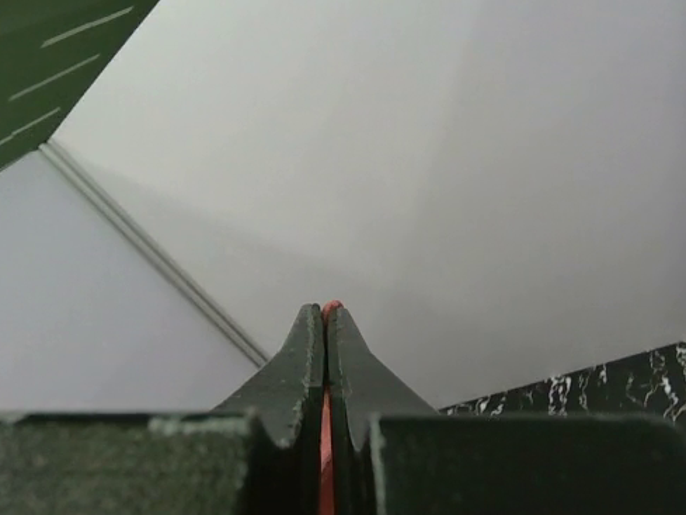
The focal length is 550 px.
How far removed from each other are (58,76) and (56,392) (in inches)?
102.65

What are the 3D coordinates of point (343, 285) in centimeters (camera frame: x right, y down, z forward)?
(0.0, 5.2, 103.7)

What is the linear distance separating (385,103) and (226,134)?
27.6 centimetres

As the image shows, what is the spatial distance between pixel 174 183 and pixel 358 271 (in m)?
0.375

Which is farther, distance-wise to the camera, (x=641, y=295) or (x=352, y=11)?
(x=641, y=295)

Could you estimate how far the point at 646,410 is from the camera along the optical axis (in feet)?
2.762

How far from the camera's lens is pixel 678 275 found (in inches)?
32.59

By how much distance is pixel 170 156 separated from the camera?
0.966 m

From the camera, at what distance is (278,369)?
99mm

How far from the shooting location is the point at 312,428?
7.4 cm

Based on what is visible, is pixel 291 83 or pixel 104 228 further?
pixel 104 228

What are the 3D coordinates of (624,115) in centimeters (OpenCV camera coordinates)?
(36.5, -18.4, 71.0)

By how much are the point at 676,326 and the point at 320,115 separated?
657 millimetres

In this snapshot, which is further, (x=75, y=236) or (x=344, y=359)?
(x=75, y=236)

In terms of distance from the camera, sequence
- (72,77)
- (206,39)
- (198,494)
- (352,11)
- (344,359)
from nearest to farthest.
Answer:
(198,494), (344,359), (352,11), (206,39), (72,77)

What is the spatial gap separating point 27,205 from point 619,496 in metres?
1.156

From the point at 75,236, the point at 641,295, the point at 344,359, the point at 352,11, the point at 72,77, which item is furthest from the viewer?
the point at 72,77

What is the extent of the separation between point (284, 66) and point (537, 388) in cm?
72.5

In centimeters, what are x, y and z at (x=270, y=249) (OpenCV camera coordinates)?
(-13.8, -1.6, 103.4)

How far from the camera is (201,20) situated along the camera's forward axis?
31.01 inches

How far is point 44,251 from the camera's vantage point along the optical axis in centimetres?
100.1

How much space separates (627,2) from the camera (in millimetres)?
631

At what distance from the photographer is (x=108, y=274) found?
1.073 m
